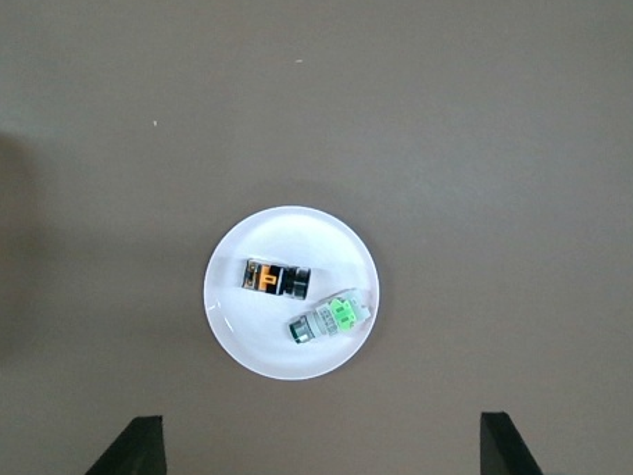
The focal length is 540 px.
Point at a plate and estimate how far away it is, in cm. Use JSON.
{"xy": [300, 236], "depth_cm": 57.2}
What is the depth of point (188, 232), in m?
0.575
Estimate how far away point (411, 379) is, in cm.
58.9
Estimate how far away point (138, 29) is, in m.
0.565
